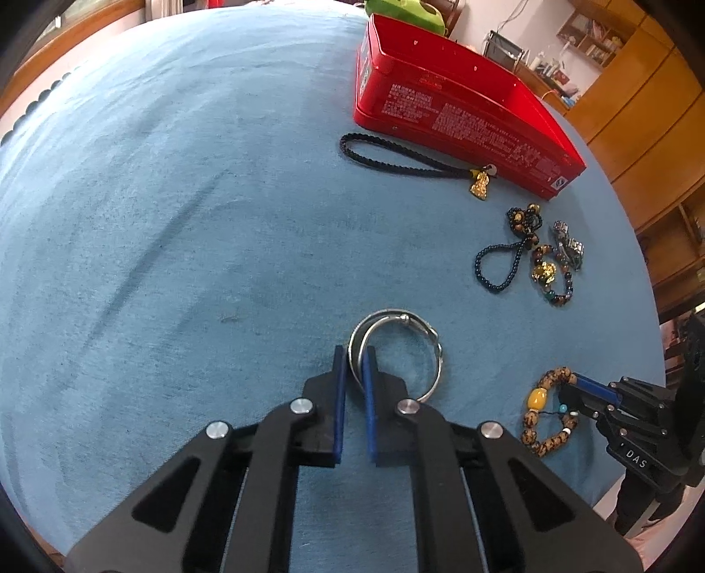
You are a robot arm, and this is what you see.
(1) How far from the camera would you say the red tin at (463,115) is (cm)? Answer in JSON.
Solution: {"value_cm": 17.1}
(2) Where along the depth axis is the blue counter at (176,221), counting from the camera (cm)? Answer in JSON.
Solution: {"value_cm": 12.5}
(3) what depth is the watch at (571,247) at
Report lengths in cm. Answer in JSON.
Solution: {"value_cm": 20.8}
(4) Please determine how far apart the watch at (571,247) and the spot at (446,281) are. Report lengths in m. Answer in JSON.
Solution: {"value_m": 0.177}
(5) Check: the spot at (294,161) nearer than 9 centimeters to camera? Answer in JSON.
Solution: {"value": false}
